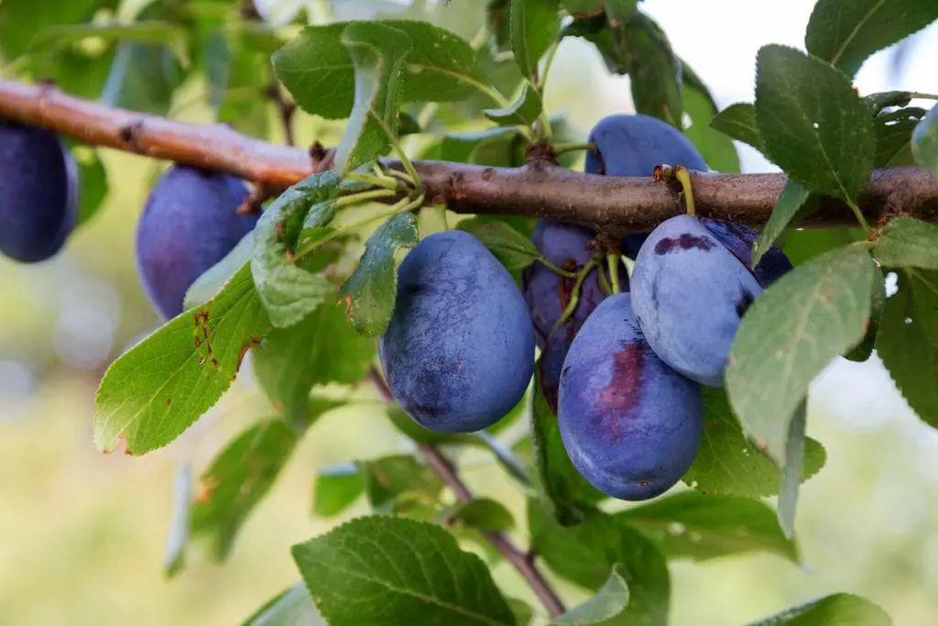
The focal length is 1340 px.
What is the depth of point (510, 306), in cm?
31.1
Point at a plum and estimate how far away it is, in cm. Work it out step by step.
Position in the image: (627, 407)
Endpoints: (598, 306), (651, 498)
Size in pixels = sqrt((651 - 598)**2 + (498 - 306)**2) = 199 px
Real size ~ 4.4 cm
Distance from the camera = focal length * real size / size in pixels = 1340 * 4.4 / 199 = 29.6 cm
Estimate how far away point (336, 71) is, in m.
0.346
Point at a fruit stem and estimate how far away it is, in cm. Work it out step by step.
Position in the image: (575, 294)
Endpoints: (555, 329), (592, 259)
Size in pixels = sqrt((592 - 555)**2 + (329 - 259)**2) = 79 px
Real size ~ 2.0 cm
Distance from the camera = focal length * real size / size in pixels = 1340 * 2.0 / 79 = 33.9 cm
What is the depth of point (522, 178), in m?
0.344
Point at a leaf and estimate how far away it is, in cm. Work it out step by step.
Position in the image: (795, 340)
Endpoints: (743, 426), (854, 246)
Size in pixels = sqrt((854 - 743)**2 + (426 - 246)**2) = 211 px
Real size ~ 4.0 cm
Distance from the camera = focal length * real size / size in pixels = 1340 * 4.0 / 211 = 25.4 cm
